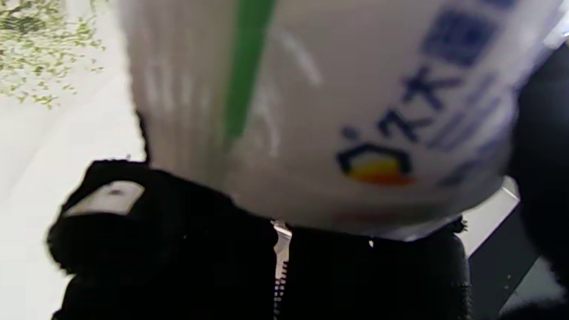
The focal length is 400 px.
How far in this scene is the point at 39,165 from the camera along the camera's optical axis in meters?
0.613

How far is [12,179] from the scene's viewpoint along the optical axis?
61.1cm

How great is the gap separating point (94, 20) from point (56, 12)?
42 mm

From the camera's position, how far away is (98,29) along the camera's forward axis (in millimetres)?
541

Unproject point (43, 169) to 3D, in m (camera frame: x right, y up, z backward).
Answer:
(-0.348, -0.012, -0.617)

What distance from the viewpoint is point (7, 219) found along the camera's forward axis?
2.105ft

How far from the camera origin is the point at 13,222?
0.647 metres

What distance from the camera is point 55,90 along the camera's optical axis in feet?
1.855

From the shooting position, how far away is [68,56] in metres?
0.548

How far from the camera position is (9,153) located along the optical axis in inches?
23.27

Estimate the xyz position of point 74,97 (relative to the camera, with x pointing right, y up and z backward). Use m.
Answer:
(-0.289, 0.088, -0.578)

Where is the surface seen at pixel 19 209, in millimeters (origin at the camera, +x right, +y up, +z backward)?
(-392, -72, -639)

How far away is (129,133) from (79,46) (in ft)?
0.469

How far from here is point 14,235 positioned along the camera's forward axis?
65.8 cm
